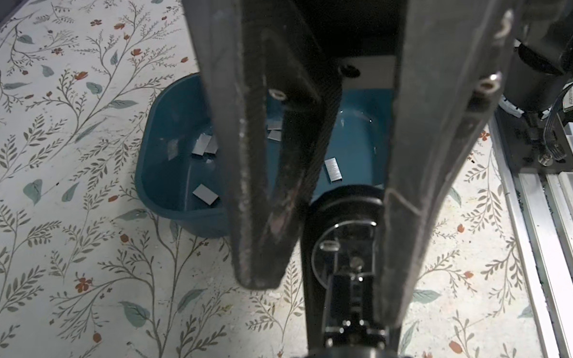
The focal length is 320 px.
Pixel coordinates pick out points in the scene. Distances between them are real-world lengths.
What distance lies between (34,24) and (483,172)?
67.9cm

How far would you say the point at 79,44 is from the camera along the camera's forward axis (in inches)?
21.39

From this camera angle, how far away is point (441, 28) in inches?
2.08

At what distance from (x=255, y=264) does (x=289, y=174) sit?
3.2cm

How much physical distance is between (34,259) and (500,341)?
1.399 ft

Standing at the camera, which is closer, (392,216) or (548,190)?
(392,216)

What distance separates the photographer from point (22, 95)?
49.4 centimetres

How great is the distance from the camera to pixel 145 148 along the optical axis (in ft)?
1.044

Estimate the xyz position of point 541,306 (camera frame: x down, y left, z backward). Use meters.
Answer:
(0.105, -0.222, -0.242)

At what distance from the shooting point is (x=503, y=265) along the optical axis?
0.266 meters

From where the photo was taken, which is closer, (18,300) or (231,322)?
(231,322)

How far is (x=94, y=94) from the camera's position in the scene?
47.6 centimetres

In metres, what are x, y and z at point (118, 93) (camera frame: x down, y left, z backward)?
(-0.102, 0.209, -0.472)

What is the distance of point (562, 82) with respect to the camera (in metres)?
0.293

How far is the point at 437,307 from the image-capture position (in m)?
0.259

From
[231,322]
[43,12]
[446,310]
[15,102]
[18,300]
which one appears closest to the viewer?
[446,310]

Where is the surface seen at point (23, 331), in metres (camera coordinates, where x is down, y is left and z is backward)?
(0.121, 0.214, -0.315)

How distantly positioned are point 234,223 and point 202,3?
0.047m

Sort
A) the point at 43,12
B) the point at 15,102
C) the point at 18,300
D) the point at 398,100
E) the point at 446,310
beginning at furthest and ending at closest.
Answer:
the point at 43,12 → the point at 15,102 → the point at 18,300 → the point at 446,310 → the point at 398,100

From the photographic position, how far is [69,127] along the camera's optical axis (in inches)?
17.66

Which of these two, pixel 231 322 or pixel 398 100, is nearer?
pixel 398 100

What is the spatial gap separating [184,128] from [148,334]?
0.195 meters

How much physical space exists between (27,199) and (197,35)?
40.1 centimetres
